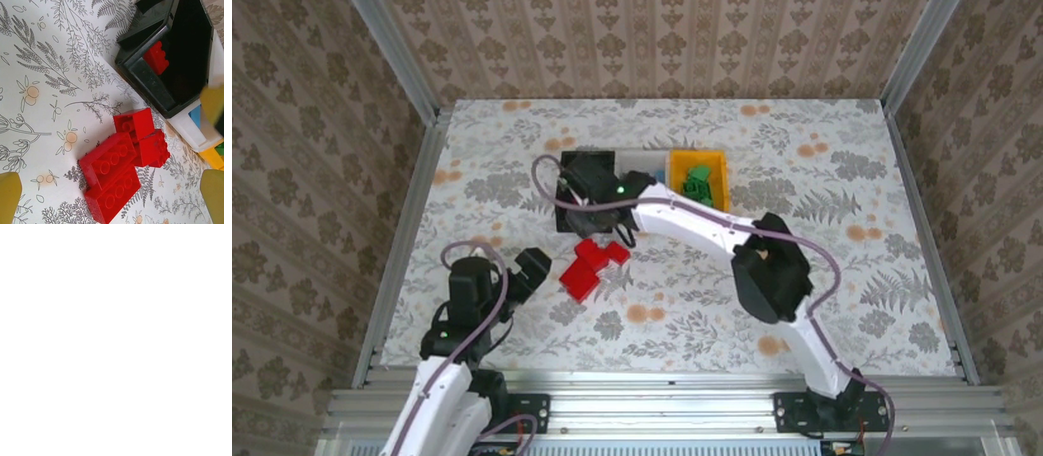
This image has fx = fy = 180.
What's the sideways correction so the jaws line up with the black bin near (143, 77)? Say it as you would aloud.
Right by forty-one millimetres
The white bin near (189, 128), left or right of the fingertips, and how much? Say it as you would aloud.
Right by one hundred thirty millimetres
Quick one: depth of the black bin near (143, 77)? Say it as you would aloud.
Two hundred nineteen millimetres
